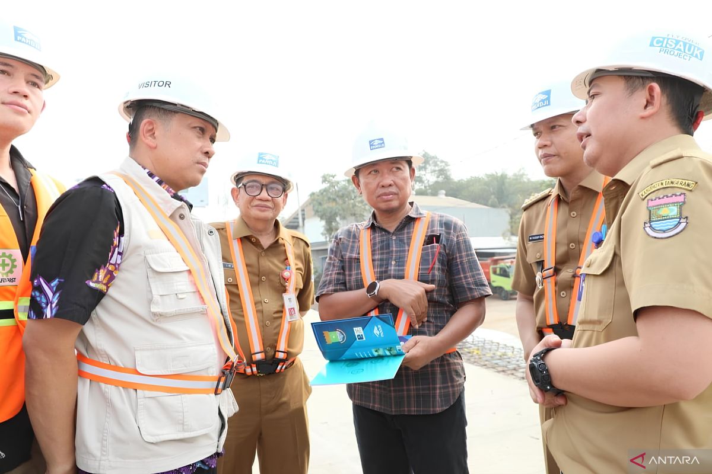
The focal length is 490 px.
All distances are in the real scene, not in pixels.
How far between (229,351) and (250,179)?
180 centimetres

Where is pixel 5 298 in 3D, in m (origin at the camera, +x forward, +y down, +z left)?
(1.86, 0.23, 1.34)

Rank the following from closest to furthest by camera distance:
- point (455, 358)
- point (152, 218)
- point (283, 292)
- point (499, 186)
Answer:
point (152, 218)
point (455, 358)
point (283, 292)
point (499, 186)

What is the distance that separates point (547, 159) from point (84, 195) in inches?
84.5

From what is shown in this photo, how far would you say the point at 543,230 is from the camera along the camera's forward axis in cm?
262

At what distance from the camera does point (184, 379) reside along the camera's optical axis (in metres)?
1.73

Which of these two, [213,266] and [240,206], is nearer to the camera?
[213,266]

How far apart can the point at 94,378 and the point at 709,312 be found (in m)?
1.80

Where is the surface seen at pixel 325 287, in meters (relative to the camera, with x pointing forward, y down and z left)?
(2.96, 0.31, 0.18)

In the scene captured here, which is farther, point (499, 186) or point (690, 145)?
point (499, 186)

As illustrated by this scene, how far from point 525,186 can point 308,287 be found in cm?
1101

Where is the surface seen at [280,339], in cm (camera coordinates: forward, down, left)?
(305, 64, 47)

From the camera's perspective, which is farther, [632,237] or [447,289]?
[447,289]

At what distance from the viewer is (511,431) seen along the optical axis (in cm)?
474

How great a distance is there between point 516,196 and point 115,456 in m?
13.1

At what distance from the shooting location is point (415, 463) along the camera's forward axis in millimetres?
2539

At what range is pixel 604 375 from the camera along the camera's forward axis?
1.27m

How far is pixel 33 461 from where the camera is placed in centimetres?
188

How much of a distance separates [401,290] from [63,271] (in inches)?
60.7

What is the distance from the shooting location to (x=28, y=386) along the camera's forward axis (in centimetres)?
163

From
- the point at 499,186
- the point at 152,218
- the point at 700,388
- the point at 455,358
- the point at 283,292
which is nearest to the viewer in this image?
the point at 700,388

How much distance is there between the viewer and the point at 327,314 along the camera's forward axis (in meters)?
2.89

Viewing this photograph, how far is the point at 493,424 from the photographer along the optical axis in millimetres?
4973
